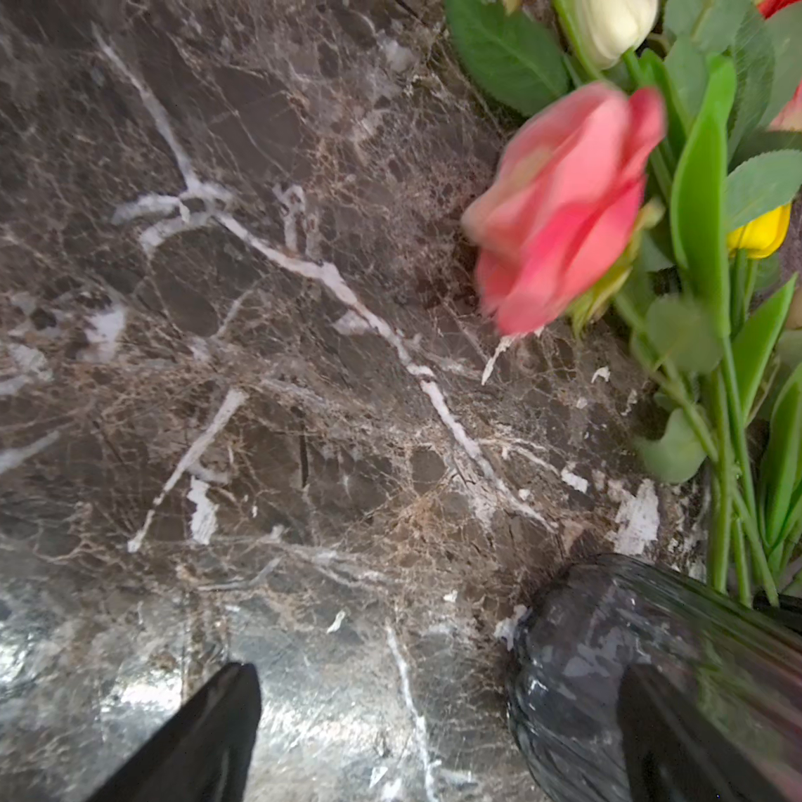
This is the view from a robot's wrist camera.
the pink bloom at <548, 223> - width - 0.05 metres
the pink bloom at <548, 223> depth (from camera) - 0.15 metres
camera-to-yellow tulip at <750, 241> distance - 0.23 metres
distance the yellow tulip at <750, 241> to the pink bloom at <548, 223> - 0.14 metres
